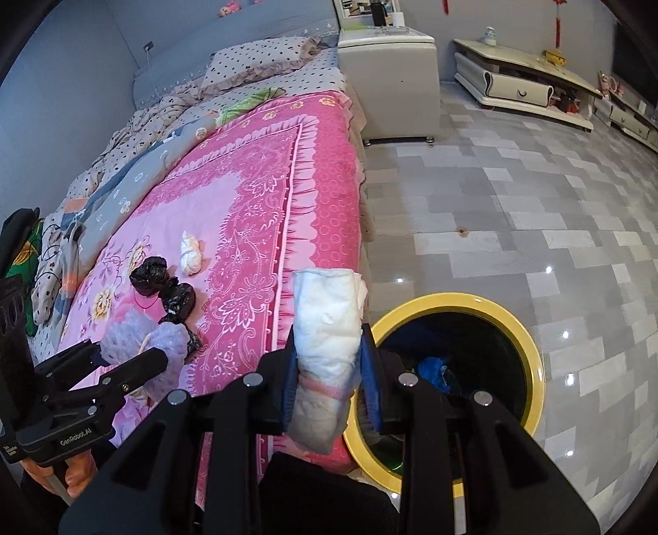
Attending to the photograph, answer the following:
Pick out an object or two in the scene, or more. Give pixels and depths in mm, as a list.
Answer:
- white roll [327,329]: 103 mm
- yellow bin [530,346]: 247 mm

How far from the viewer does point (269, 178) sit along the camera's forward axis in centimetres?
44.6

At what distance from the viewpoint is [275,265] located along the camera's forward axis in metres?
0.34

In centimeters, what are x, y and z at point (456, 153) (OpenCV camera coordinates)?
(66.9, -60.5, 112.4)

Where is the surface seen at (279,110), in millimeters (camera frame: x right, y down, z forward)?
(-152, -467, 636)

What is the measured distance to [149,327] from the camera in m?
0.15

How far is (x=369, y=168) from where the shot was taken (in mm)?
1174

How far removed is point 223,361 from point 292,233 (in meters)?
0.20

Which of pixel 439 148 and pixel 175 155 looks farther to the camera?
pixel 439 148

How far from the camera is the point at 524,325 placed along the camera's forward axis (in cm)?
65.2

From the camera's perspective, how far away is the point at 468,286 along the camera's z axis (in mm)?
776

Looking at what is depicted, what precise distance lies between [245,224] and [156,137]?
55.21 inches

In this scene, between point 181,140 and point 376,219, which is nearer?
point 181,140

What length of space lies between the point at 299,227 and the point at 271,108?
545 mm

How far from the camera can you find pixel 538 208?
852 millimetres

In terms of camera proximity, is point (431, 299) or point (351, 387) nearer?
point (351, 387)

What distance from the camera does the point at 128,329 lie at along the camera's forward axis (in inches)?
5.60
